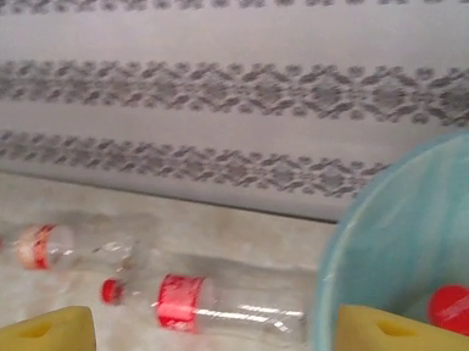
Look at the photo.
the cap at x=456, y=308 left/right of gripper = right
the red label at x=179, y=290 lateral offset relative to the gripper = left: 3 centimeters
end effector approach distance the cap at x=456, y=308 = 14 centimeters
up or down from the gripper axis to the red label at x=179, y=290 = down
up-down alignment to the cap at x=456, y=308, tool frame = down: 13 centimeters
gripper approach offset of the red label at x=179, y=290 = 34 centimeters
